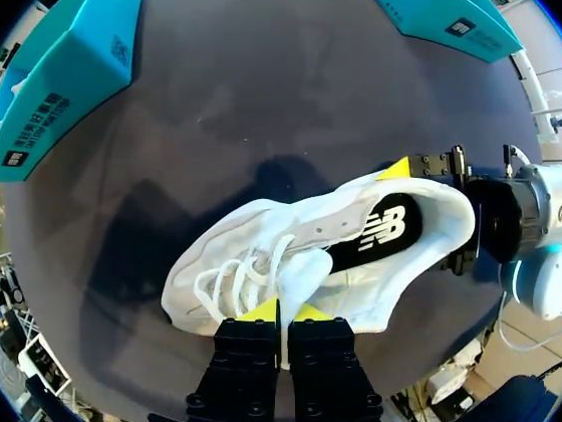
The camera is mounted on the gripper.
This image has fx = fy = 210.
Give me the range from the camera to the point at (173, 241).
0.212 m

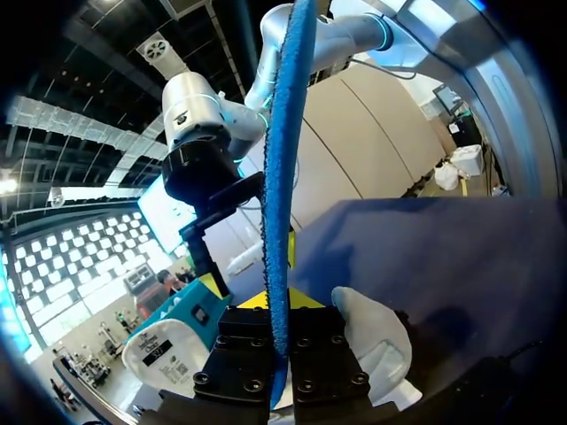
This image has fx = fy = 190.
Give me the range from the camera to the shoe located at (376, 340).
0.085 m

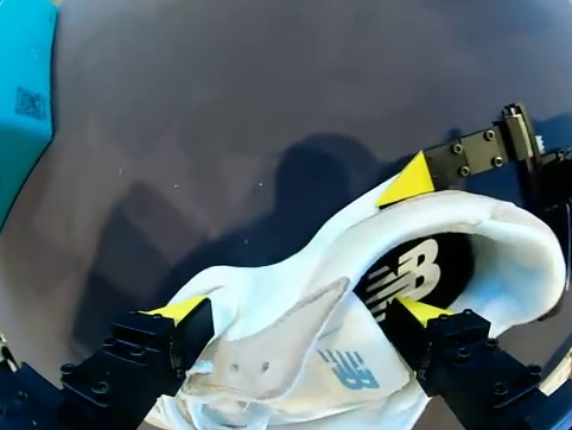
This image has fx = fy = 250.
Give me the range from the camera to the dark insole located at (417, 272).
0.126 m

